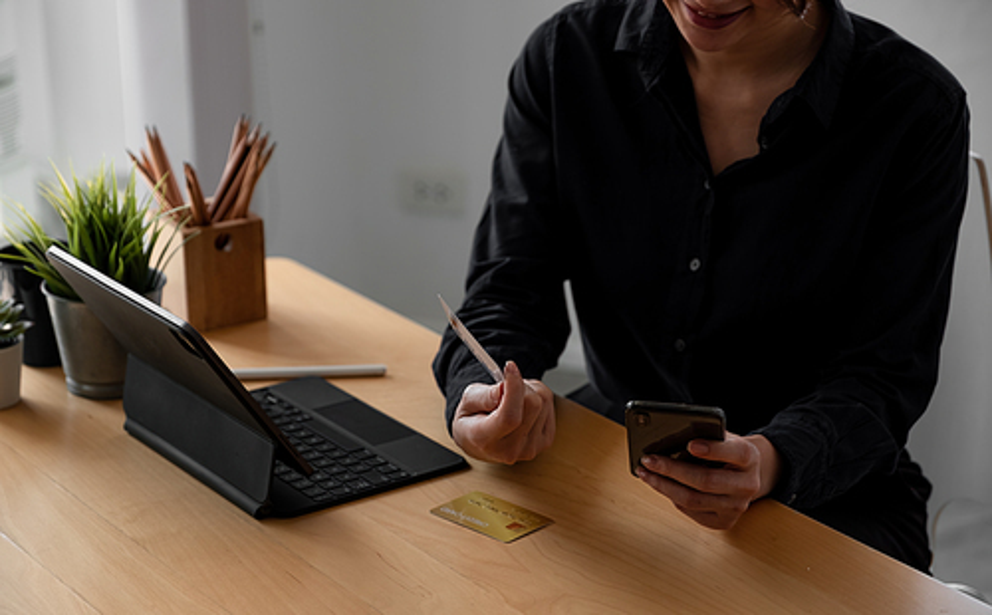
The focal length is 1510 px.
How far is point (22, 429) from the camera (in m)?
1.288
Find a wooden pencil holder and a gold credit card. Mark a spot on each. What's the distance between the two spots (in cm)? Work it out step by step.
Wooden pencil holder: pixel (223, 274), depth ≈ 153.6 cm
Gold credit card: pixel (491, 516), depth ≈ 116.6 cm
Difference across the image ≈ 33.7 cm
Depth difference = 153.6 − 116.6 = 37.0 cm
Total distance = √(difference across the image² + depth difference²) = √(33.7² + 37.0²) = 50.0 cm
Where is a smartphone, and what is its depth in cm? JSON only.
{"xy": [669, 429], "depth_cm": 112.3}
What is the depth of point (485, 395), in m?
1.249
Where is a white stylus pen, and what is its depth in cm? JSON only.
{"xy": [308, 371], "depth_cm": 142.2}
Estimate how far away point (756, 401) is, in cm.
151.7
